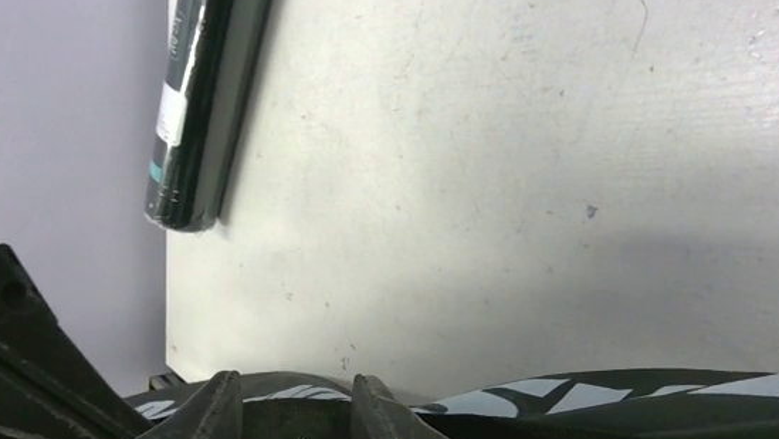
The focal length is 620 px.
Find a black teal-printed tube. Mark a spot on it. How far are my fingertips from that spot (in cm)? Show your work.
Where the fingertips would meet: pixel (294, 387), depth ≈ 14.9 cm
Black teal-printed tube: pixel (200, 100), depth ≈ 47.6 cm
Forward = object depth - fingertip depth = 47.6 - 14.9 = 32.7 cm
Right of the fingertips ≈ -8.0 cm
Down from the fingertips ≈ -18.1 cm
Straight-line distance = √(forward² + right² + down²) = √(32.7² + (-8.0)² + (-18.1)²) = 38.2 cm
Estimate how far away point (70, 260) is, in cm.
69.5
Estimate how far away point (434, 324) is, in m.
0.333
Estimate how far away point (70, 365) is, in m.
0.174
